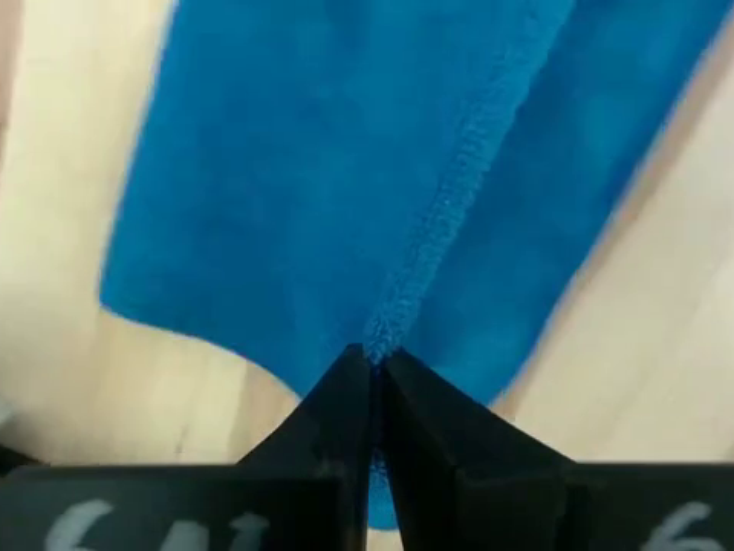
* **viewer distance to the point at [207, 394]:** 17.4 cm
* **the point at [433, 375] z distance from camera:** 8.8 cm
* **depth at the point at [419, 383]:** 8.4 cm
